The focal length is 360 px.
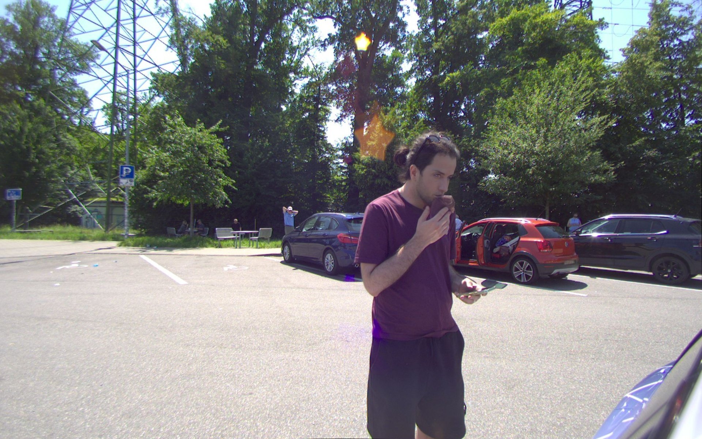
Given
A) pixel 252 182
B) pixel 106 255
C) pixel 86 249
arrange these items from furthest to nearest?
pixel 252 182, pixel 86 249, pixel 106 255

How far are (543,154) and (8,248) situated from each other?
75.5 ft

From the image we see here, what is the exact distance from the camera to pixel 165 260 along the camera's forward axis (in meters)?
11.8

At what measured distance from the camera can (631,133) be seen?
67.9 ft

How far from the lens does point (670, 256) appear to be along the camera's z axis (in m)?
8.44

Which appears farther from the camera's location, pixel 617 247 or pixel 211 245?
pixel 211 245

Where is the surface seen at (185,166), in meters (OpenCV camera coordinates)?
(-8.50, -2.51, 19.22)

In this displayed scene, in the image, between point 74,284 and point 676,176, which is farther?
point 676,176

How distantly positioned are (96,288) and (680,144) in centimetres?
2653

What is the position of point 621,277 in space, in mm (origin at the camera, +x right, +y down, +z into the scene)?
(6850, 1492, 9037)

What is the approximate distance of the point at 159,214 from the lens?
30.6 metres

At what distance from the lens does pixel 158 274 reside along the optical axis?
8905mm

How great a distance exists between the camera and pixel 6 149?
84.9 ft

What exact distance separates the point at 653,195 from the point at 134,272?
25110 millimetres

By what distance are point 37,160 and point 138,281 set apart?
28.8m

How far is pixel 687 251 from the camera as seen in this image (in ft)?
27.0

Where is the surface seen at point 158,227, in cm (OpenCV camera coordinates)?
(-1572, 97, 3044)

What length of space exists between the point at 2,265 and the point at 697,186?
33.2 m

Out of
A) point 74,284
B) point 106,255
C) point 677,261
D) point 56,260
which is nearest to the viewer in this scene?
point 74,284

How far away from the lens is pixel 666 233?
8.55 m

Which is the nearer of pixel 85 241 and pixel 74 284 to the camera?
pixel 74 284

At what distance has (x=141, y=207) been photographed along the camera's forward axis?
30342 mm

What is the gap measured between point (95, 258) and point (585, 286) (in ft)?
47.1
